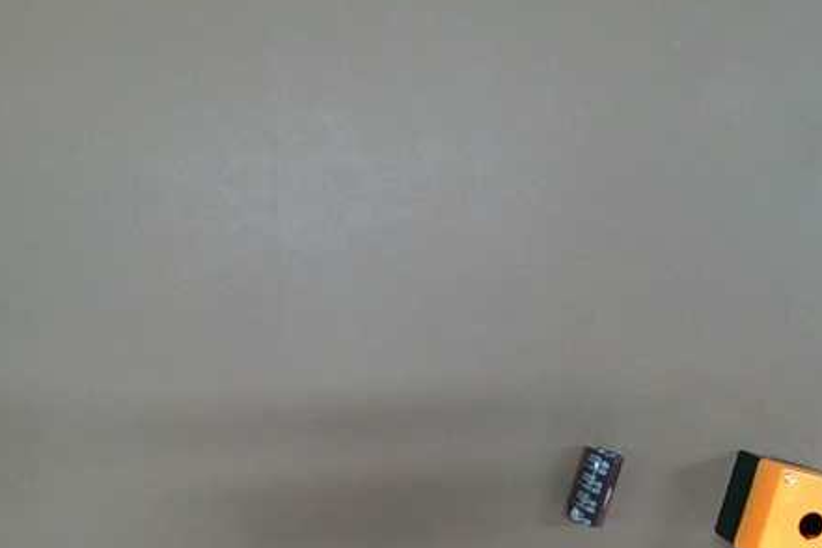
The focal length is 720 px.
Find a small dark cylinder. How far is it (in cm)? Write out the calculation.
Pixel: (595, 483)
Edges: (580, 524), (605, 450)
Size in pixels = sqrt((605 - 580)**2 + (524 - 450)**2) = 78 px
Physical size ~ 6.5 cm
Distance = focal length * physical size / size in pixels = 720 * 6.5 / 78 = 60.0 cm
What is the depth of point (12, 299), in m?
0.59
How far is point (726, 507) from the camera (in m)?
0.62
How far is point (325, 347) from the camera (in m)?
0.60
